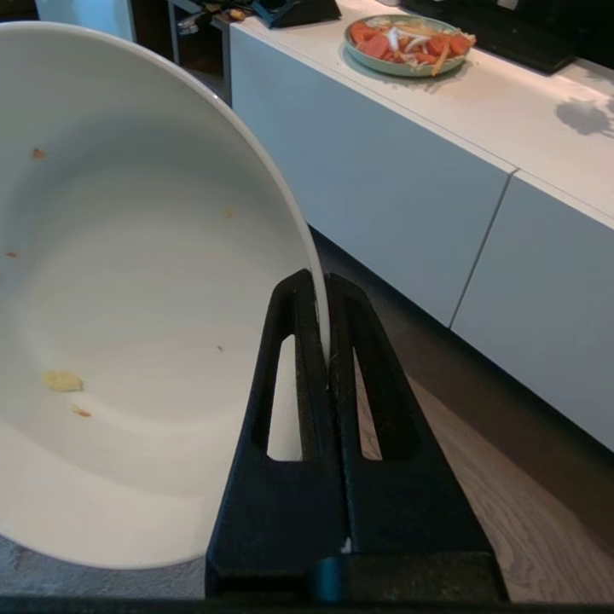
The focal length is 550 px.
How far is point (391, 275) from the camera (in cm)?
94.3
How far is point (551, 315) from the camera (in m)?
0.722
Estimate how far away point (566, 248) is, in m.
0.659
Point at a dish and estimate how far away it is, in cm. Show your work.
Pixel: (407, 45)
Opposite edges: (344, 40), (468, 50)
Size in the image = √((468 − 344)² + (50 − 40)²) = 124 px
Physical size ≈ 18.6 cm
Distance from the camera = focal length × physical size / size in the image = 550 × 18.6 / 124 = 82.5 cm
